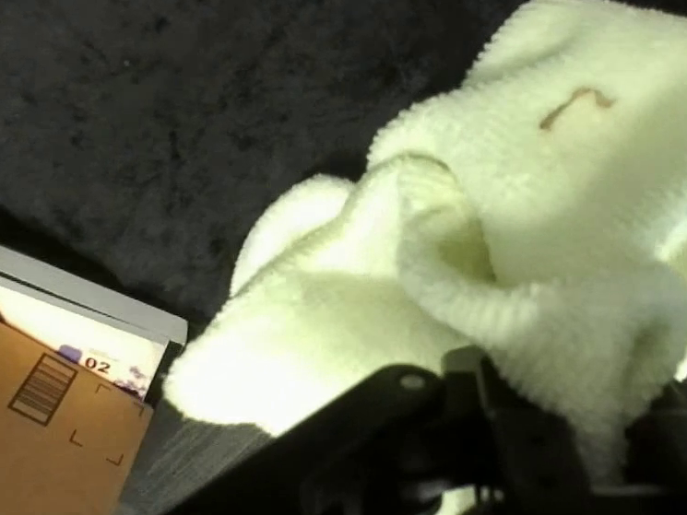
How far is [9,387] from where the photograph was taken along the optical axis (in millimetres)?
661

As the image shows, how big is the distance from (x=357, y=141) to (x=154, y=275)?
9.2cm

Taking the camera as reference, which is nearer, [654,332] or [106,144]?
[654,332]

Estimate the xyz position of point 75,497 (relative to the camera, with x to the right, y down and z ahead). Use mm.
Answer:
(-237, 214, 633)

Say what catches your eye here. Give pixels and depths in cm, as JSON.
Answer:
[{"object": "pale yellow-green terry rag", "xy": [552, 213], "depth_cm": 12.7}]

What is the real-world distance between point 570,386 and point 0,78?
7.59 inches

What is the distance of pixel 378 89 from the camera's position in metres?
0.207

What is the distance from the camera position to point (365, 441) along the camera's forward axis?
106mm

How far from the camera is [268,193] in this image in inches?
9.08

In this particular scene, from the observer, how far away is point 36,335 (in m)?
0.714

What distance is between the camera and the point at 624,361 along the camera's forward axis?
0.113 m

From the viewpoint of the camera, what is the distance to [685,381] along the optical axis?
0.120 metres

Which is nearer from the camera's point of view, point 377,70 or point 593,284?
point 593,284

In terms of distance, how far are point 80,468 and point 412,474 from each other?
0.613 meters

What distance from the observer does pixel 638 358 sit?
11.6cm

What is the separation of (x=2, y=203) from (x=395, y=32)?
145mm

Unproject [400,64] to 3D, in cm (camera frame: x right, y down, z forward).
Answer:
(1.7, -5.8, 20.3)
